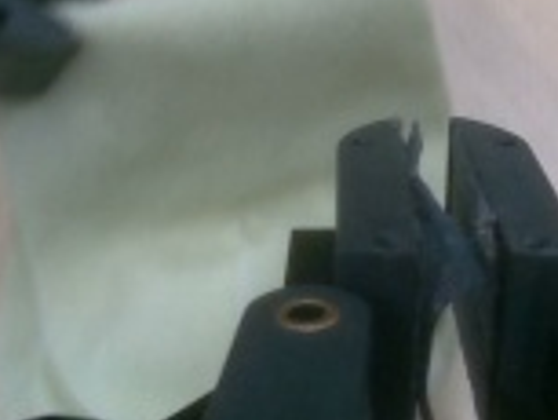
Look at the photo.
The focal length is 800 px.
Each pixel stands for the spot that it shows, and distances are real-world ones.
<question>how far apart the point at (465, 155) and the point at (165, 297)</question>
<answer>2.2 inches</answer>
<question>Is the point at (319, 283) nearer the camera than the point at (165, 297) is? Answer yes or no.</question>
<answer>yes</answer>
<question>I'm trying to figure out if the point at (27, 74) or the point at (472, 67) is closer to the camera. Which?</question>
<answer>the point at (27, 74)</answer>
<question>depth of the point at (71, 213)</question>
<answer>5.2 inches</answer>
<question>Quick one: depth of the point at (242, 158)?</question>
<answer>4.9 inches</answer>
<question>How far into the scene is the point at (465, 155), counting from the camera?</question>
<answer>3.4 inches</answer>
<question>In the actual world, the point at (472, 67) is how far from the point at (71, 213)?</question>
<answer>3.5 inches</answer>
